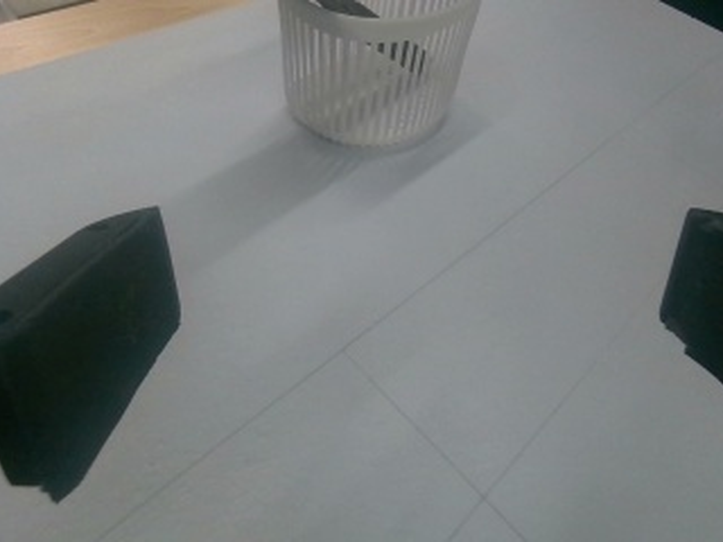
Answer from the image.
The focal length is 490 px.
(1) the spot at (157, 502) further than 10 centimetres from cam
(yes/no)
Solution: yes
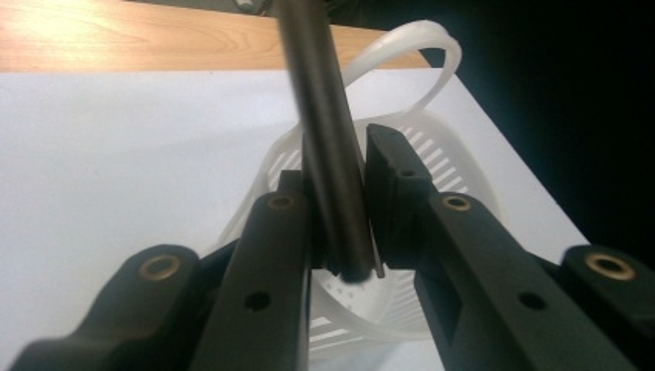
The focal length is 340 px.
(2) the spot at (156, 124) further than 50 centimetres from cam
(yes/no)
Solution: no
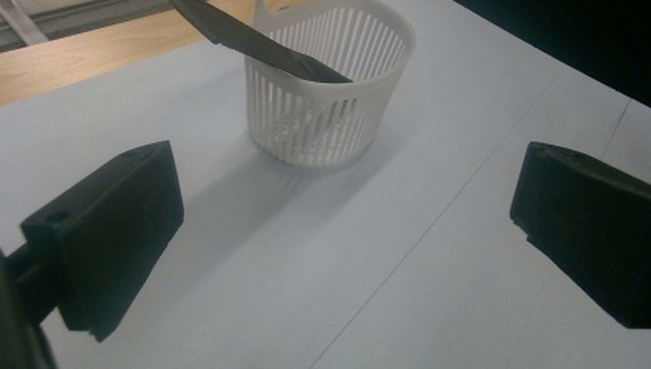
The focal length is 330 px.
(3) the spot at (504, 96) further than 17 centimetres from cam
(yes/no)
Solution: yes
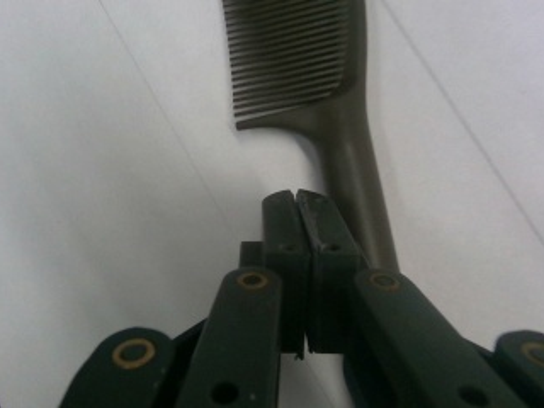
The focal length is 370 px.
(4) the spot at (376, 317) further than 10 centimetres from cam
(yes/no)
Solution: no
